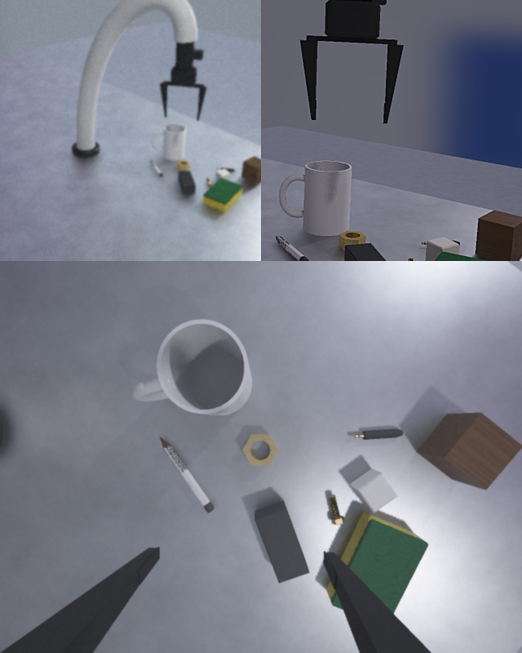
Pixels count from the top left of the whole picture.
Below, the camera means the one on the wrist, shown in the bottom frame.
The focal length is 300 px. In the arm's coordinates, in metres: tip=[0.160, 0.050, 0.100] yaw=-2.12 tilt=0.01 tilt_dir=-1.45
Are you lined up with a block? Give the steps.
Block: pixel (281, 542)
Where the gripper would land: (252, 483)
Gap right in the picture: about 0.033 m
Gap up in the picture: about -0.055 m
Picture right, in the arm's axes = (cos(yaw), sin(yaw)) = (cos(-2.12), sin(-2.12)) = (-0.522, -0.853)
Picture up, in the arm's axes = (-sin(yaw), cos(yaw)) = (0.853, -0.522)
Move = gap right * picture right + gap up * picture up = 0.033 * (-0.522, -0.853) + (-0.055) * (0.853, -0.522) = (-0.064, 0.001) m
Goal = tip + move = (0.160, 0.050) + (-0.064, 0.001) = (0.096, 0.051) m
Distance to move = sqrt((-0.064)^2 + 0.001^2) = 0.064 m
Lined up (within 0.02 m)? 0.064 >= 0.02, so no
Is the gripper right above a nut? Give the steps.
Nut: pixel (260, 461)
Where the gripper would land: (252, 483)
Gap right in the picture: about 0.009 m
Gap up in the picture: about 0.027 m
Picture right, in the arm's axes = (cos(yaw), sin(yaw)) = (cos(-2.12), sin(-2.12)) = (-0.522, -0.853)
Picture up, in the arm's axes = (-sin(yaw), cos(yaw)) = (0.853, -0.522)
Move = gap right * picture right + gap up * picture up = 0.009 * (-0.522, -0.853) + 0.027 * (0.853, -0.522) = (0.018, -0.022) m
Goal = tip + move = (0.160, 0.050) + (0.018, -0.022) = (0.178, 0.028) m
Distance to move = sqrt(0.018^2 + (-0.022)^2) = 0.028 m
Lined up (within 0.02 m)? 0.028 >= 0.02, so no
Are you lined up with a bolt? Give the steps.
Bolt: pixel (335, 511)
Where the gripper would land: (252, 483)
Gap right in the picture: about 0.093 m
Gap up in the picture: about -0.027 m
Picture right, in the arm's axes = (cos(yaw), sin(yaw)) = (cos(-2.12), sin(-2.12)) = (-0.522, -0.853)
Picture up, in the arm's axes = (-sin(yaw), cos(yaw)) = (0.853, -0.522)
Move = gap right * picture right + gap up * picture up = 0.093 * (-0.522, -0.853) + (-0.027) * (0.853, -0.522) = (-0.072, -0.065) m
Goal = tip + move = (0.160, 0.050) + (-0.072, -0.065) = (0.088, -0.015) m
Distance to move = sqrt((-0.072)^2 + (-0.065)^2) = 0.097 m
Lined up (within 0.02 m)? 0.097 >= 0.02, so no
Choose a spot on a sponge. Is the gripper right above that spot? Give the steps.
Sponge: pixel (382, 559)
Where the gripper would land: (252, 483)
Gap right in the picture: about 0.139 m
Gap up in the picture: about -0.071 m
Picture right, in the arm's axes = (cos(yaw), sin(yaw)) = (cos(-2.12), sin(-2.12)) = (-0.522, -0.853)
Picture up, in the arm's axes = (-sin(yaw), cos(yaw)) = (0.853, -0.522)
Move = gap right * picture right + gap up * picture up = 0.139 * (-0.522, -0.853) + (-0.071) * (0.853, -0.522) = (-0.133, -0.082) m
Goal = tip + move = (0.160, 0.050) + (-0.133, -0.082) = (0.027, -0.032) m
Distance to move = sqrt((-0.133)^2 + (-0.082)^2) = 0.156 m
Lined up (within 0.02 m)? 0.156 >= 0.02, so no
